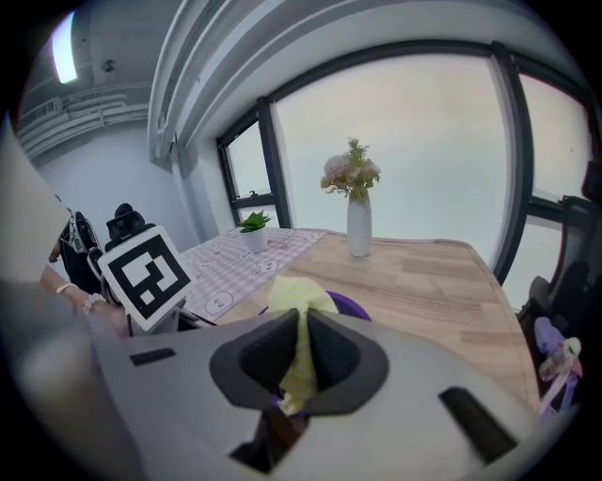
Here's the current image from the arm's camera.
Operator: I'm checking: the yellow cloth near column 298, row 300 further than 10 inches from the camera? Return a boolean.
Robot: False
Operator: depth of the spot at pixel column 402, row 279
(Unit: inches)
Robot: 11.7 inches.
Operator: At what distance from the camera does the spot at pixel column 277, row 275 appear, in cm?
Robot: 40.4 centimetres.
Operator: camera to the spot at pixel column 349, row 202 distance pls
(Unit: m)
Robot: 0.386 metres.
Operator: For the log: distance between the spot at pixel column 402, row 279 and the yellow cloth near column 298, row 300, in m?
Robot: 0.307 metres.
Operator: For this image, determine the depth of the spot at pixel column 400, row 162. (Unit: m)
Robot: 0.668 metres.
